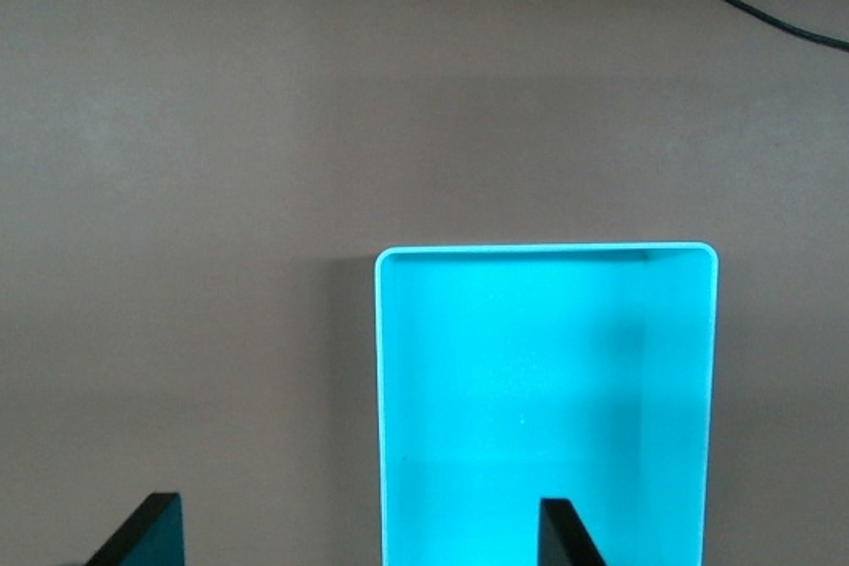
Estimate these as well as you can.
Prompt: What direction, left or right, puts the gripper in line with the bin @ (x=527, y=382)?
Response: right

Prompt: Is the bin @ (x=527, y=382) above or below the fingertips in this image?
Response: above

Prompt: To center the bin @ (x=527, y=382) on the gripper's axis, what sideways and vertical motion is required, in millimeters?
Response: 121 to the right, 66 down

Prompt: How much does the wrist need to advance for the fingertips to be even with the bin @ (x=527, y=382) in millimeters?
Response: 367

